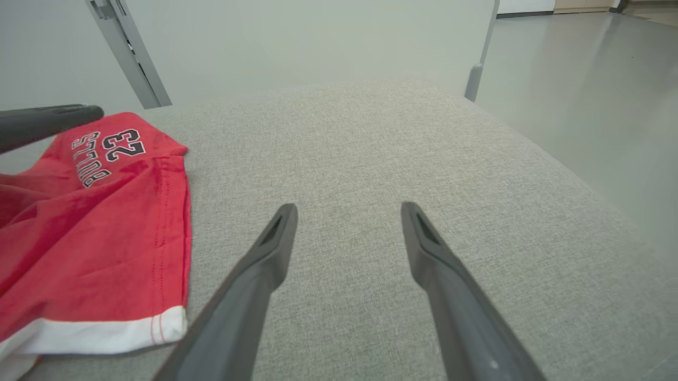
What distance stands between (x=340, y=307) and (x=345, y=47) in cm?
73.4

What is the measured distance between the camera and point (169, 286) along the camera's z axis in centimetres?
16.5

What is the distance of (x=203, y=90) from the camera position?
27.35 inches

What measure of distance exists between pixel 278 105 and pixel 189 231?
0.222 metres

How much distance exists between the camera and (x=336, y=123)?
1.023 feet

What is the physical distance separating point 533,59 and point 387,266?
2.581m

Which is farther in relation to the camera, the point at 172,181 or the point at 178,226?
the point at 172,181

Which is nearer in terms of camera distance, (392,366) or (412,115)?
(392,366)

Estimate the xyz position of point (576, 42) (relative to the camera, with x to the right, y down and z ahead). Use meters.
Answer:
(2.225, -1.380, 2.310)

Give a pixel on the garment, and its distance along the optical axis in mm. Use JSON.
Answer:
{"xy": [95, 228], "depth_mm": 185}

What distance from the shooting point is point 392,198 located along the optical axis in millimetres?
219

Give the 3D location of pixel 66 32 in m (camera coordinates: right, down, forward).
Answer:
(-0.607, -0.353, 0.539)

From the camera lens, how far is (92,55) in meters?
0.582

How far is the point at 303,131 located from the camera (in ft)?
0.983

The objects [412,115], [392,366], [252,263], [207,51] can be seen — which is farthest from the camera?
[207,51]

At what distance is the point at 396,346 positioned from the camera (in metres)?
0.148

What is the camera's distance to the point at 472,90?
919 mm

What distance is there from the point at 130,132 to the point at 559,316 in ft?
1.233
